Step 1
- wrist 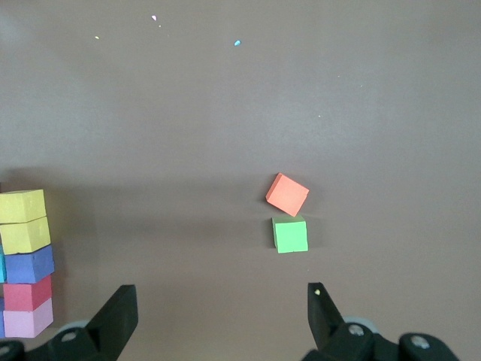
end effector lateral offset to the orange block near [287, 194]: 3.9 inches to the right
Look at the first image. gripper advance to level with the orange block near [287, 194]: 15.2 inches
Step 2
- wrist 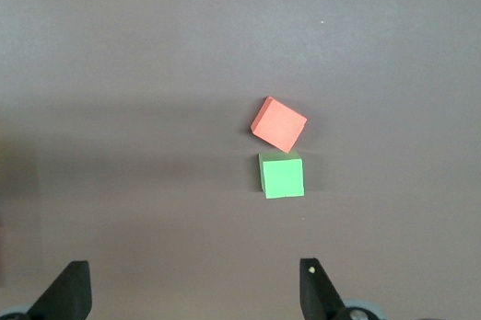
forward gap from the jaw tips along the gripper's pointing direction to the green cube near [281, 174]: 14.5 inches
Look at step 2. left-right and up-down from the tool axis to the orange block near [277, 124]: 3.9 inches to the right / 1.3 inches up
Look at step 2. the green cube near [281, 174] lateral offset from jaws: 4.2 inches to the right
